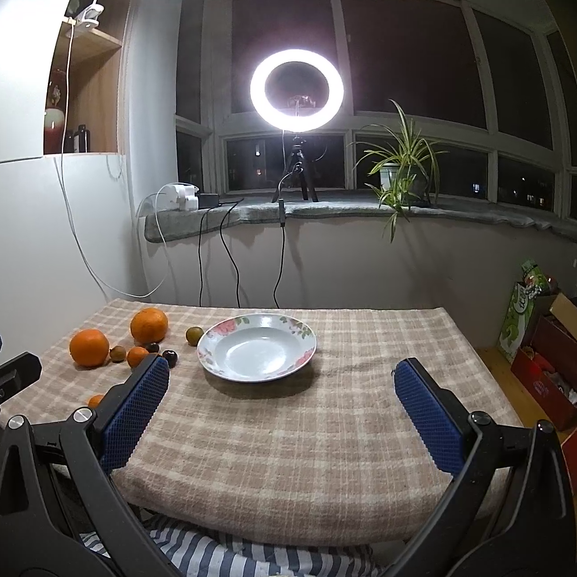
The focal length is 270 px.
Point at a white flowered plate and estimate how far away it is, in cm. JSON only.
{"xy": [261, 347], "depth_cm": 43.0}
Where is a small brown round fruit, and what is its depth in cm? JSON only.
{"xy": [195, 333], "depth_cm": 44.6}
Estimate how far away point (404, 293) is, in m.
0.701
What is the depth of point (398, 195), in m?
0.508
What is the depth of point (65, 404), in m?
0.279
